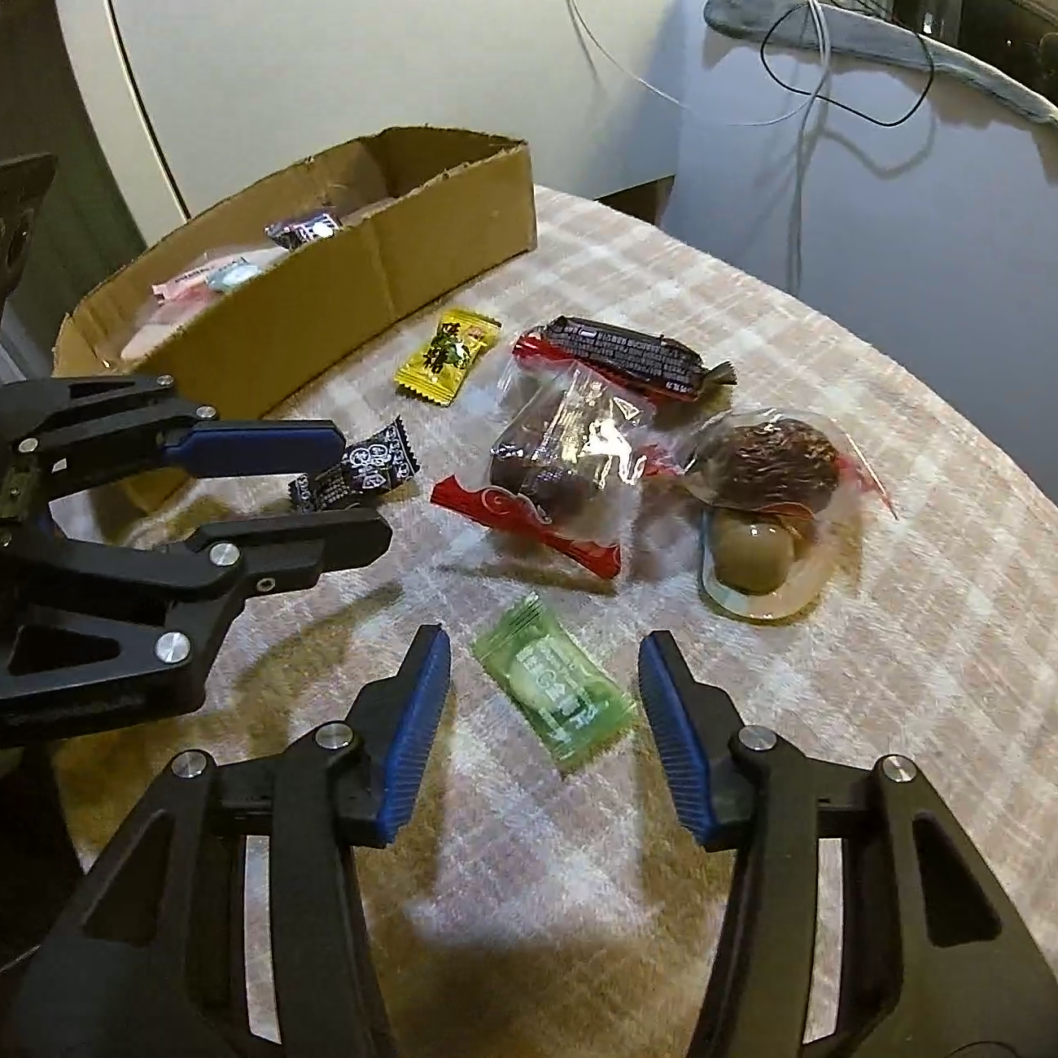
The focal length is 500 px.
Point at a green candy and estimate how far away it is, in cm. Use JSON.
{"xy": [565, 696], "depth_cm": 13.0}
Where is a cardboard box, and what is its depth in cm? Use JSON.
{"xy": [443, 203], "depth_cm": 19.3}
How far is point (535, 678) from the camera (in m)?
0.134
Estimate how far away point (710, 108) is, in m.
0.483
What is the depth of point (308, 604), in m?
0.150
